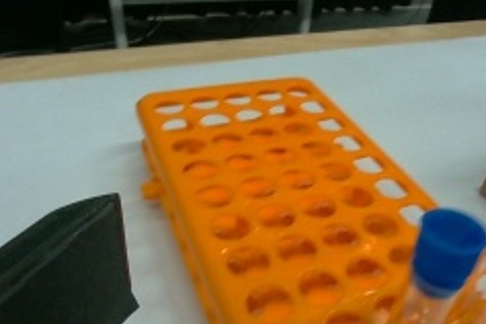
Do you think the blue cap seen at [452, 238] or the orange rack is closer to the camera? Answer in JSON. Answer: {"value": "blue cap"}
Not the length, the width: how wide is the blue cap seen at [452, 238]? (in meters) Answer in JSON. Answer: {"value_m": 0.013}
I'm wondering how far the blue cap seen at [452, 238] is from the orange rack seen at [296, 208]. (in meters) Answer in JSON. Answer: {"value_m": 0.116}
